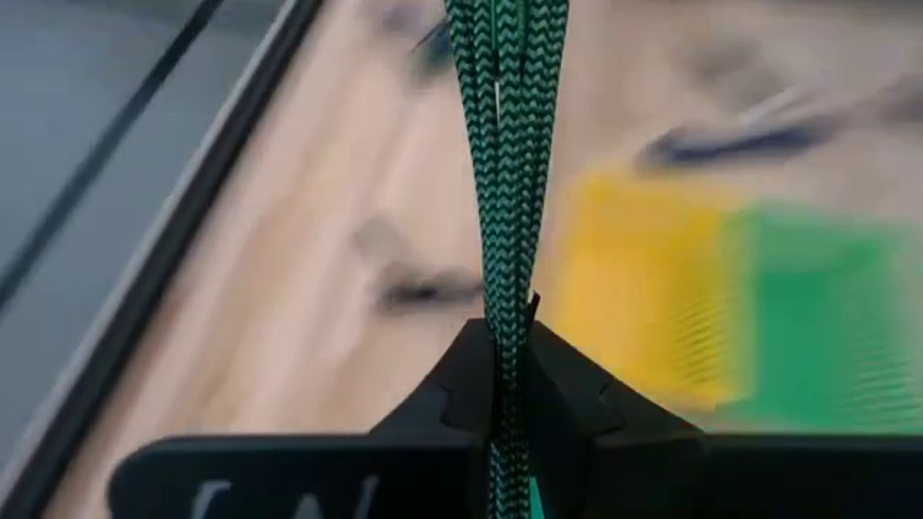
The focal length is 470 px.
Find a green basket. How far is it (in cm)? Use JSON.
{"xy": [828, 280], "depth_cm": 36.5}
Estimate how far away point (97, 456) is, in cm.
30.7
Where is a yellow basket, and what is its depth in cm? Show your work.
Position in the image: (642, 304)
Opposite edges: (558, 283), (728, 298)
Size in pixels = √((728 − 558)² + (298 − 283)²) = 171 px
Physical size ≈ 13.5 cm
Distance from the camera = focal length × physical size ÷ size in pixels = 470 × 13.5 ÷ 171 = 37.1 cm
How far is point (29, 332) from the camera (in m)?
1.200
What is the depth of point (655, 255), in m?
0.377
